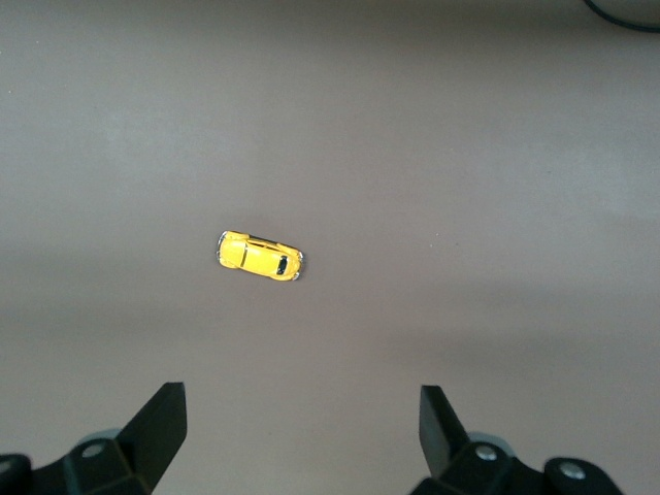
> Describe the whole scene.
A small yellow toy car lies on a plain grey surface. Two black gripper fingers reach in from the bottom corners, and part of a dark curved object shows at the top right.
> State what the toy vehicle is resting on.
A plain grey surface
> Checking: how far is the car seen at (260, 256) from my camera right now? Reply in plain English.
Somewhere near 50.0 centimeters.
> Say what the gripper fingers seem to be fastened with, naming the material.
Metal screws or bolts
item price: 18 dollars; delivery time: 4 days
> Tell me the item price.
18 dollars
